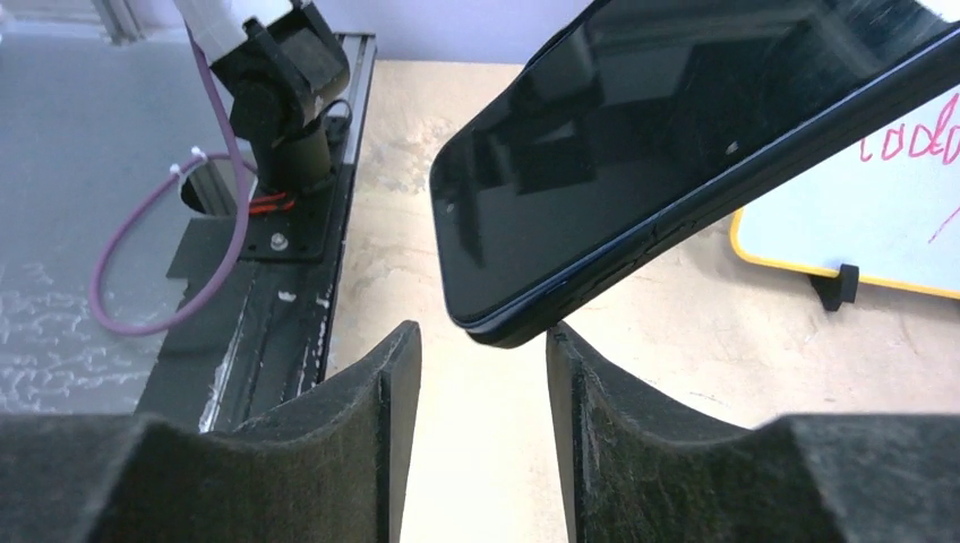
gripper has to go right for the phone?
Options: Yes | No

Yes

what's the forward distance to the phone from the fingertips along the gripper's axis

0.012 m

